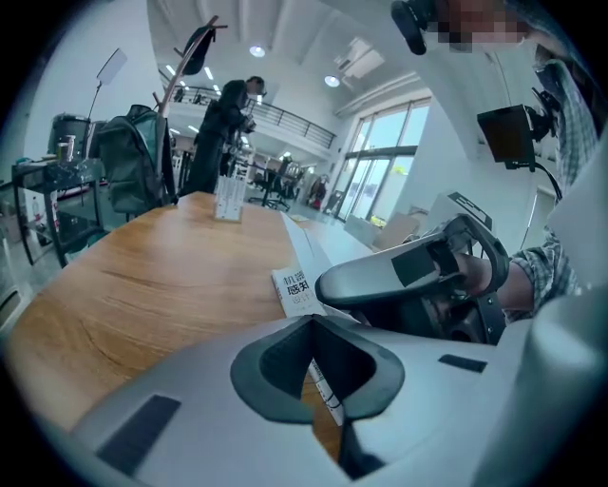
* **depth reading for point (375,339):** 6.6 cm
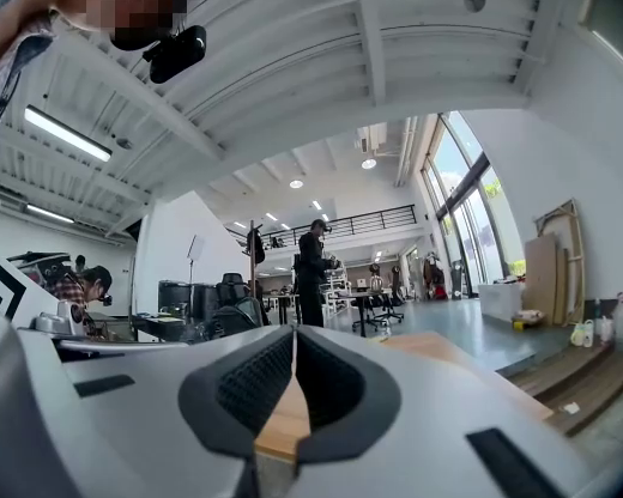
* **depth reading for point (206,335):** 155.3 cm
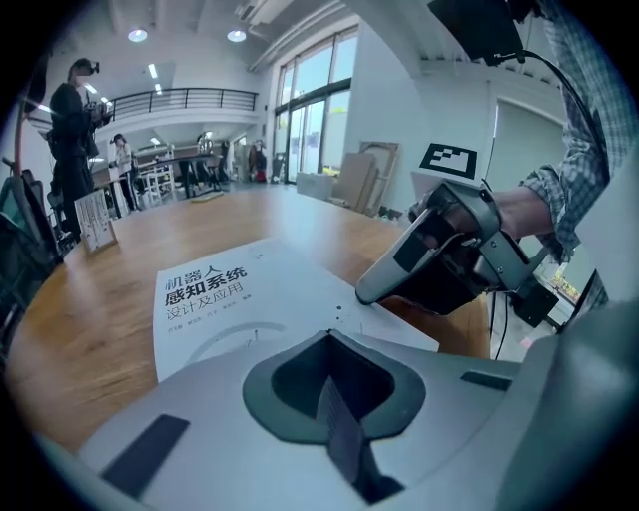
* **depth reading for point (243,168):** 448.3 cm
